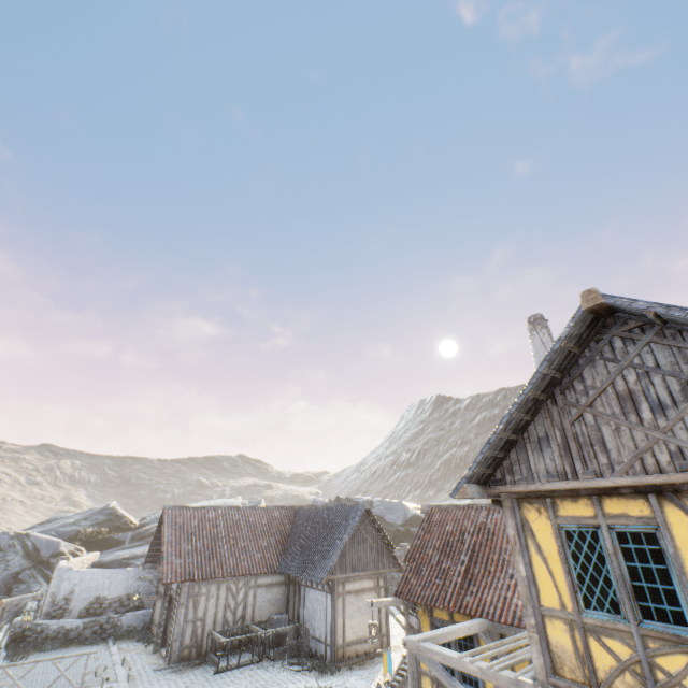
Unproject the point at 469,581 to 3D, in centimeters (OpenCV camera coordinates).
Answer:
(393, 743, 1079)

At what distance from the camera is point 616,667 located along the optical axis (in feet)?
16.9

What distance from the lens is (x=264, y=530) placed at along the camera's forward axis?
1956 cm

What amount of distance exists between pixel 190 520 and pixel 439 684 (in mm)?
13524

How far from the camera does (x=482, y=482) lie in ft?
23.8

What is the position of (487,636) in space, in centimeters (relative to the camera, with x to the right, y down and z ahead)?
(381, 778, 914)

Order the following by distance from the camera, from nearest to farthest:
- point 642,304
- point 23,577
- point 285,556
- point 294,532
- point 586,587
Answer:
point 642,304 < point 586,587 < point 285,556 < point 294,532 < point 23,577

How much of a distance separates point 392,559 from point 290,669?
6130mm

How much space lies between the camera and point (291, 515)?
2152cm

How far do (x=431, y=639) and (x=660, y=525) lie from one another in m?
5.90

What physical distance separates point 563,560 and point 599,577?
521 millimetres

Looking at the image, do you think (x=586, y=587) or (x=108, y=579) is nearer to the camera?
(x=586, y=587)

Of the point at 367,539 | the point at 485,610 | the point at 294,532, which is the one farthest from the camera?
the point at 294,532

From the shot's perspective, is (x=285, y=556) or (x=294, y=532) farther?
(x=294, y=532)

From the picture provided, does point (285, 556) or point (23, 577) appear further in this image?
point (23, 577)

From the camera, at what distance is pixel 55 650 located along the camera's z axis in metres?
16.0

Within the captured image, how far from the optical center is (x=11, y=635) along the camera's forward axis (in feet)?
52.8

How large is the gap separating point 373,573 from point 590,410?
14.4m

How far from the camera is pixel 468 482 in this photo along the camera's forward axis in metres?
7.04

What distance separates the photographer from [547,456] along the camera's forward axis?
21.1 feet

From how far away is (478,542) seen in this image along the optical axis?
1169 centimetres

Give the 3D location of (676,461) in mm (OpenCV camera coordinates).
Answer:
(4825, 1707, 4988)

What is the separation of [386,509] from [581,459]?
106 feet
